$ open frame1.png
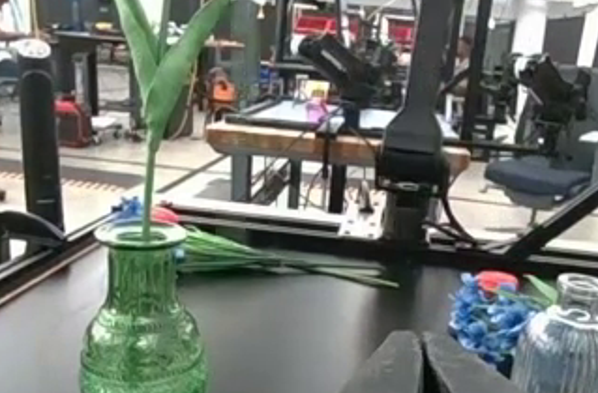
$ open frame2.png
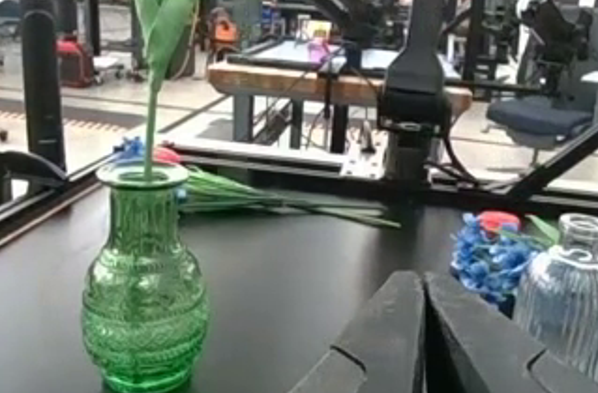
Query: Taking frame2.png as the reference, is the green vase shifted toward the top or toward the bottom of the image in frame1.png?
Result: toward the bottom
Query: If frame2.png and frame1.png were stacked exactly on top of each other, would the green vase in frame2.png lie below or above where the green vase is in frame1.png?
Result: above
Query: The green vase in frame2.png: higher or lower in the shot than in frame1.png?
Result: higher
